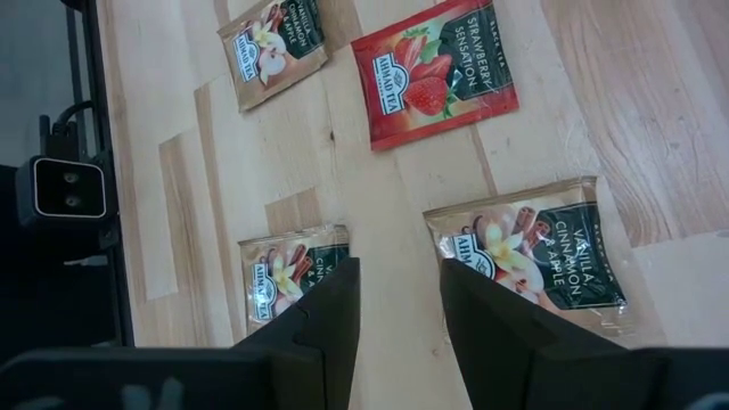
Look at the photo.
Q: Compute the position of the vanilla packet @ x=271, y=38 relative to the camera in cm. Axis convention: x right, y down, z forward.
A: (-6.0, -10.7, 23.4)
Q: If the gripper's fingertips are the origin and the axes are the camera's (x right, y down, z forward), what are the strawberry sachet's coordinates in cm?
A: (2.2, -9.2, 7.8)
